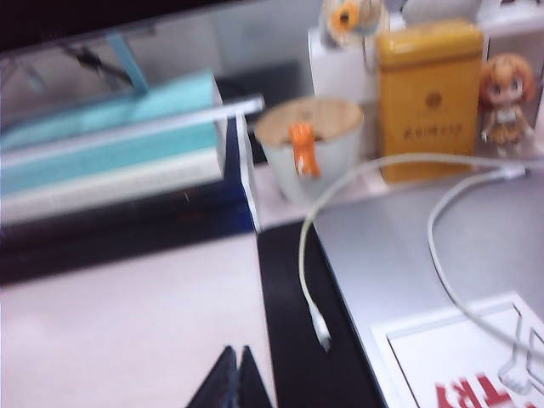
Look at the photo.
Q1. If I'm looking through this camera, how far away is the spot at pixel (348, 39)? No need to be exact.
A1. around 383mm

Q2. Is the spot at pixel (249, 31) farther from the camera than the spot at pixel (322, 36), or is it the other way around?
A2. the spot at pixel (249, 31)

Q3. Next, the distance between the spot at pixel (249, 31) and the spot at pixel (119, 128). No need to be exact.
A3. around 263mm

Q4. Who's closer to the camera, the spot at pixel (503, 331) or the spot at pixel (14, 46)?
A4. the spot at pixel (503, 331)

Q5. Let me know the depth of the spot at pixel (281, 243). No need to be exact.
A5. around 346mm

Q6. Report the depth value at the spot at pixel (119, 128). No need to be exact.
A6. around 374mm

